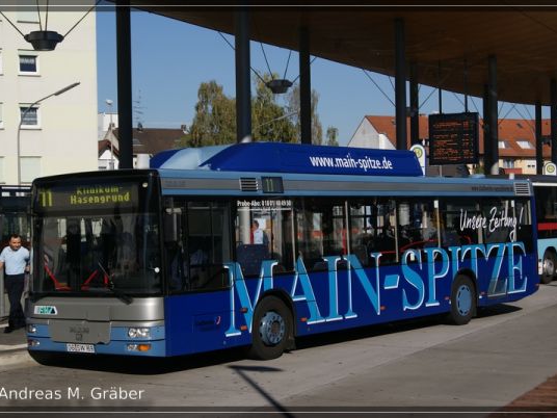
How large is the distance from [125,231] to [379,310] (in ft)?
17.3

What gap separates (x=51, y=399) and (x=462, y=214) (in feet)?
30.7

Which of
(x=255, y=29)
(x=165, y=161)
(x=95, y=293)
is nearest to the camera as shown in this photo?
(x=95, y=293)

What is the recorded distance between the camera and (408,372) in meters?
11.1

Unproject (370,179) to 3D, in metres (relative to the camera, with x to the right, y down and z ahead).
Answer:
(1.52, -0.49, 14.56)

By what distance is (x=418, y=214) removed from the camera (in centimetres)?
1547

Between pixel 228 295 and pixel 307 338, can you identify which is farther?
pixel 307 338

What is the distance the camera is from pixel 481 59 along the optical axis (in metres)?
35.4

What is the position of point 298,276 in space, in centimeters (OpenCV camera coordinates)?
(30, 99, 1295)

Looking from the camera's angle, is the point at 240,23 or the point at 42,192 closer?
the point at 42,192

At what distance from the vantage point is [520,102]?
5144cm

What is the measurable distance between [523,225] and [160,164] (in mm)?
8581

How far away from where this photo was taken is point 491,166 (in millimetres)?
37991

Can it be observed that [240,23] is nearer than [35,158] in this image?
Yes

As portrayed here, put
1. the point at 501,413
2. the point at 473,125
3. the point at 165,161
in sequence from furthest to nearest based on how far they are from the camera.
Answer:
the point at 473,125 → the point at 165,161 → the point at 501,413

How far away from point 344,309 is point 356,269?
0.70m

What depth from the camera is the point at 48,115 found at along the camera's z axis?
5356 cm

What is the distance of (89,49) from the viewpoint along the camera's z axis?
54722 mm

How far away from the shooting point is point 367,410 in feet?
28.6

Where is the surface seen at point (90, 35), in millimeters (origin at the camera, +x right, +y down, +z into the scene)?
(-11786, -10872, 55129)

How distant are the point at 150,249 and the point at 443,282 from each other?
23.2 feet

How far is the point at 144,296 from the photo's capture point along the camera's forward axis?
1071 centimetres

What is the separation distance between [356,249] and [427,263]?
212 centimetres
